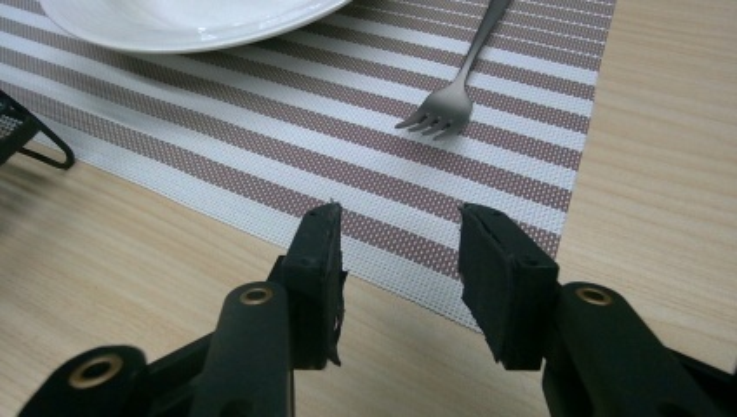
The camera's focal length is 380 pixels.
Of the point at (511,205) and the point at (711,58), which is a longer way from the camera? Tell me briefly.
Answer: That's the point at (711,58).
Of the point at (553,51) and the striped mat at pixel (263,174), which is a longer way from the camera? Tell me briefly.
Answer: That's the point at (553,51).
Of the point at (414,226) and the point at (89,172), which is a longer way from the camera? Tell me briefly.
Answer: That's the point at (89,172).
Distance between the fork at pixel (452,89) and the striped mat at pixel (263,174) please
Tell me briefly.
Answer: Roughly 4.0 inches.
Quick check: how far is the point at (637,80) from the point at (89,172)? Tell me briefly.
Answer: I'd say 10.8 inches.
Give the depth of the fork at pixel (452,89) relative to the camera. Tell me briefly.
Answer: Around 7.5 inches.
